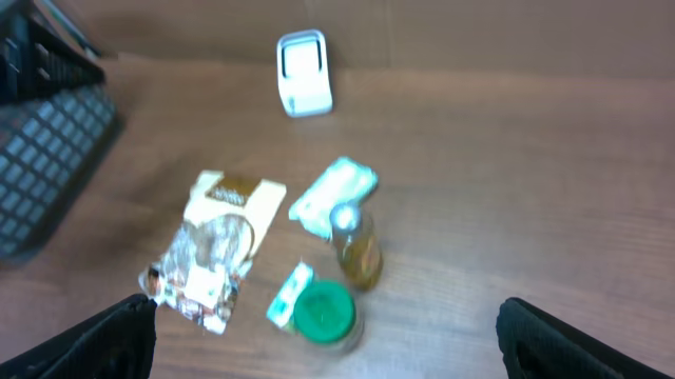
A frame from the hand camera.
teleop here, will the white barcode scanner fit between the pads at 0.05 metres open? No
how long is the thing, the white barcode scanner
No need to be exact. Measured along its longest side, the white barcode scanner is about 0.15 metres.
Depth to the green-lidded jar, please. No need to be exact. The camera is separated from the green-lidded jar by 0.36 metres.
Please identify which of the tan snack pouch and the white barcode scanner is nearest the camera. Between the tan snack pouch and the white barcode scanner, the one closer to the camera is the tan snack pouch.
